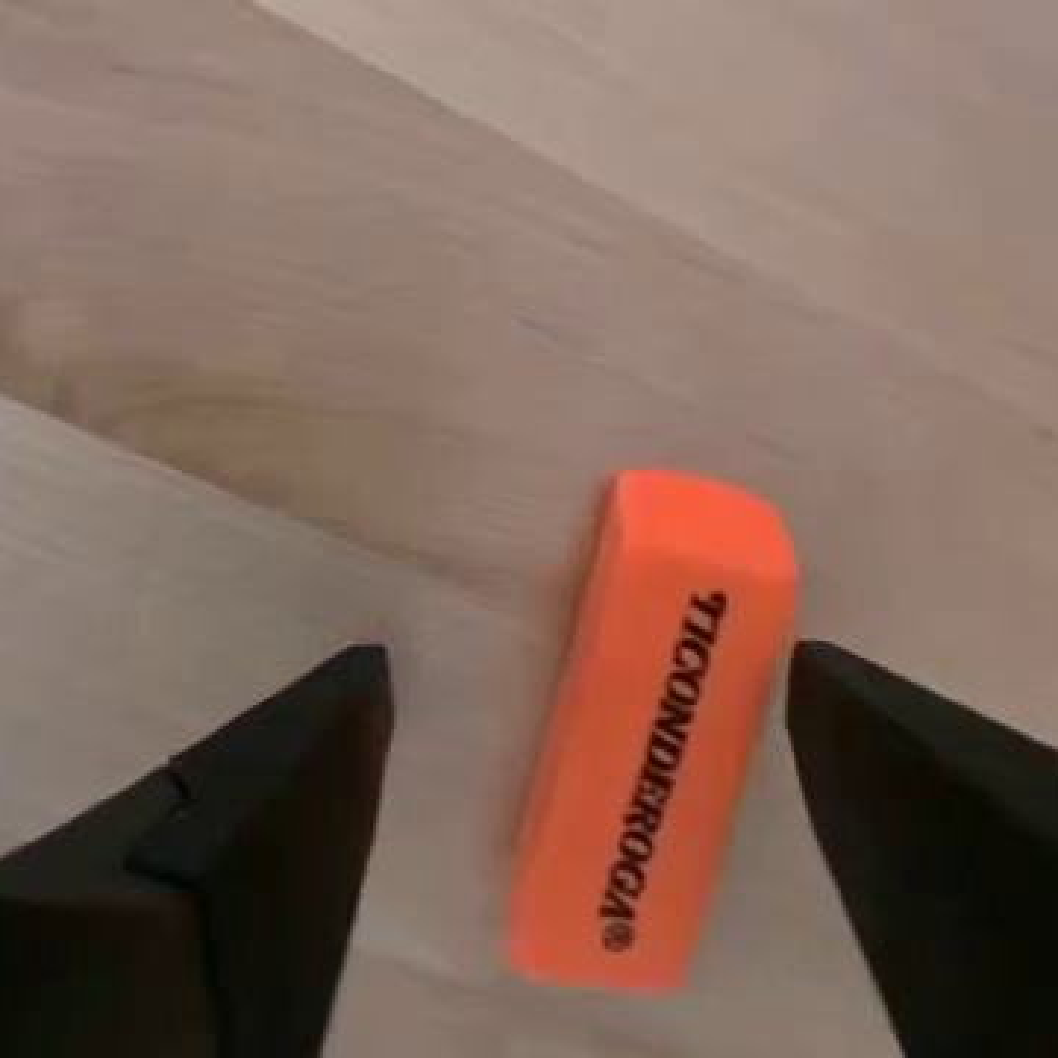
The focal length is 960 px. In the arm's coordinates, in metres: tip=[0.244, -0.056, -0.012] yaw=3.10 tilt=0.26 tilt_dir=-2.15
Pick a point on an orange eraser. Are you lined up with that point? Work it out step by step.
Orange eraser: pixel (656, 730)
Going straight down, the gripper lands at: (598, 684)
Offset right in the image ≈ 0.004 m
Offset up in the image ≈ -0.003 m
Image right, in the arm's axes = (cos(yaw), sin(yaw)) = (cos(3.10), sin(3.10)) = (-0.999, 0.042)
Image up, in the arm's axes = (-sin(yaw), cos(yaw)) = (-0.042, -0.999)
Move = offset right × image right + offset up × image up = 0.004 × (-0.999, 0.042) + (-0.003) × (-0.042, -0.999) = (-0.004, 0.003) m
Goal = tip + move = (0.244, -0.056) + (-0.004, 0.003) = (0.240, -0.053) m
Length of the move = √((-0.004)² + 0.003²) = 0.005 m
Lined up (within 0.02 m)? 0.005 < 0.02, so yes
